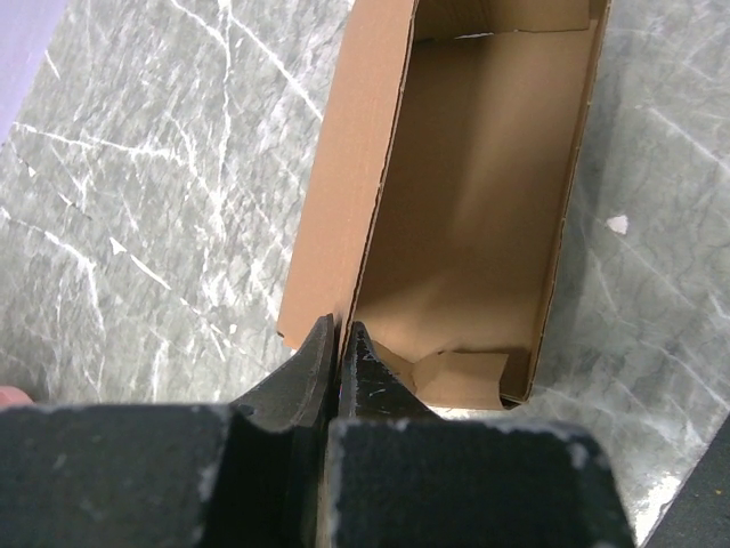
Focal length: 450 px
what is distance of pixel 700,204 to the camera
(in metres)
0.197 metres
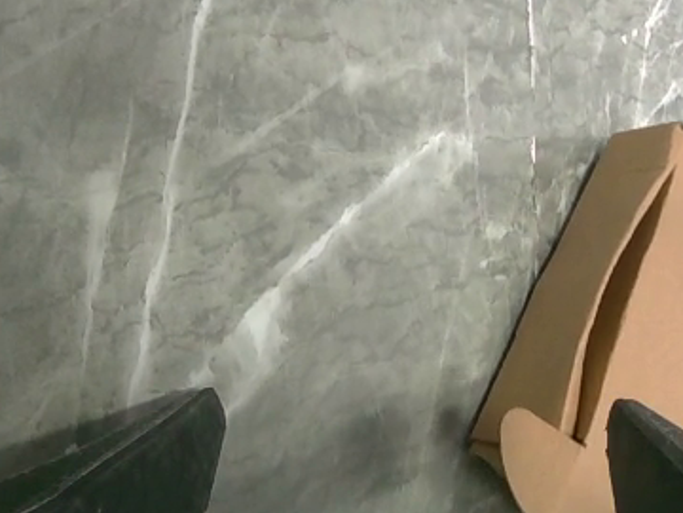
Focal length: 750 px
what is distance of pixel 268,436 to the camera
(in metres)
0.167 metres
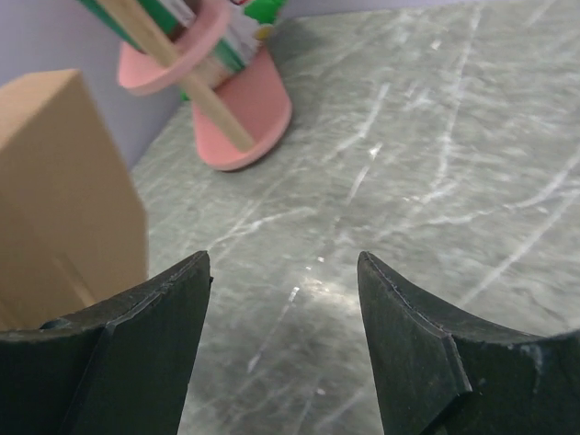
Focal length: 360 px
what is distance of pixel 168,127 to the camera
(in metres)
0.769 metres
